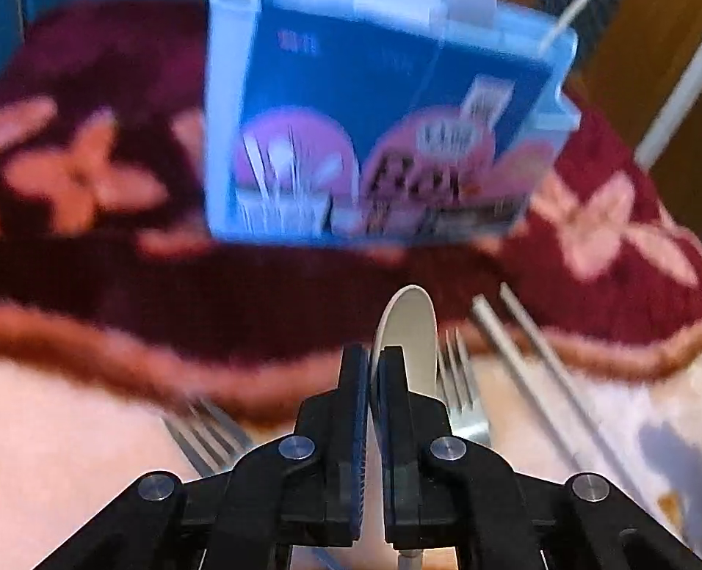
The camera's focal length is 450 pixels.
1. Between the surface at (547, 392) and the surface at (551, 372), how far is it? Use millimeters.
12
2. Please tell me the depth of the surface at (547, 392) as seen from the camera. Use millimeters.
198
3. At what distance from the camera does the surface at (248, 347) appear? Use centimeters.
18.2
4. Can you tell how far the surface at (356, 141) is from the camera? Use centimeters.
17.7
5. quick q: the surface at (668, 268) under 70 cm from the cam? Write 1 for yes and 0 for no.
1
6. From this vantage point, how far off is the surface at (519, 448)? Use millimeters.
179
